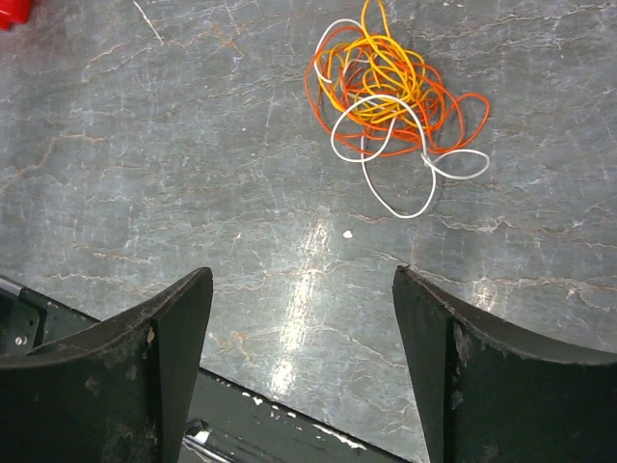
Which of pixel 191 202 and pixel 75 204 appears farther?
pixel 75 204

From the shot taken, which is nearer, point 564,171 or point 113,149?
point 564,171

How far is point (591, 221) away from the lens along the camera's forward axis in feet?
0.809

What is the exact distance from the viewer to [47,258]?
41.4cm

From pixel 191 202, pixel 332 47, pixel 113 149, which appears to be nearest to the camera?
pixel 332 47

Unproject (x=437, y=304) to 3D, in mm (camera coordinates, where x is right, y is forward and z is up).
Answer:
(36, 104, -20)

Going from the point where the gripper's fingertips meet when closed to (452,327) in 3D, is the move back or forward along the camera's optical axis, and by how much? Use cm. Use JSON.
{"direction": "back", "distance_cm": 5.8}

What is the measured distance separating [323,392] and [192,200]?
0.206 metres

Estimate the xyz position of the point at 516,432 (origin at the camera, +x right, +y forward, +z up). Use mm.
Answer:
(37, 67, -36)

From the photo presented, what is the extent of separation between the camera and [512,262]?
261 millimetres

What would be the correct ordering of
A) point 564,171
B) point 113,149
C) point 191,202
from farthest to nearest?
point 113,149 → point 191,202 → point 564,171

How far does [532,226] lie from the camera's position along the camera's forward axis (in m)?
0.258

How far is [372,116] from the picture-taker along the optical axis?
0.932ft

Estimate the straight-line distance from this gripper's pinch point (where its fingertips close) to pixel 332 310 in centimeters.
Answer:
16.0

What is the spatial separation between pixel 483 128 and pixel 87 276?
397 millimetres

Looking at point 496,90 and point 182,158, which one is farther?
point 182,158

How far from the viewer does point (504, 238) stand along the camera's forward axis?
0.263 m

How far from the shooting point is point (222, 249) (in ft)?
1.112

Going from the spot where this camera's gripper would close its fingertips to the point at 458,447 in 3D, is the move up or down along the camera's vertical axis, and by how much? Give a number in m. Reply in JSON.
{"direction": "down", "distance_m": 0.033}

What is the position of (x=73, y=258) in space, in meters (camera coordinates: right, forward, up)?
(-0.250, 0.400, -0.028)

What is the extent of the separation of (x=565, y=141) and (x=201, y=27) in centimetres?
32.9

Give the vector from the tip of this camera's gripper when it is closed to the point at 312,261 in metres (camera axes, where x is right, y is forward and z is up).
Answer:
(0.007, 0.160, -0.006)

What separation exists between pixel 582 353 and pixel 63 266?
461mm

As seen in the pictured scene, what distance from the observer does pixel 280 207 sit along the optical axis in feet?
1.058

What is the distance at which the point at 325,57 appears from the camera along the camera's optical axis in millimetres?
317

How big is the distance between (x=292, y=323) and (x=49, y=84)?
0.397 meters

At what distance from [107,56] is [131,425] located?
0.436 metres
